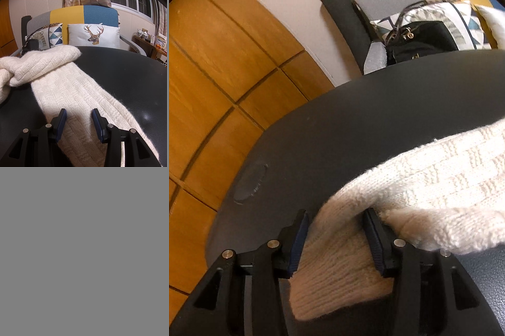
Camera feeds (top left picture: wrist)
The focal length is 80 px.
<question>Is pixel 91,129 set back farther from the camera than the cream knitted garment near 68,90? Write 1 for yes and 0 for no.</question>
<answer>0</answer>
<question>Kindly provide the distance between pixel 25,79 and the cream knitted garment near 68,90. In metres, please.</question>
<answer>approx 0.099 metres</answer>
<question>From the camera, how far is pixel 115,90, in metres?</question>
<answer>About 0.154 metres from the camera.</answer>
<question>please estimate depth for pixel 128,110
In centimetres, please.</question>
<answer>Close to 11.9 centimetres.</answer>
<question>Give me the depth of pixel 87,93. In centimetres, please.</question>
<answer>It's 14.3 centimetres away.</answer>
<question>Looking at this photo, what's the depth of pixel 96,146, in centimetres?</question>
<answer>The camera is 7.9 centimetres from pixel 96,146.</answer>
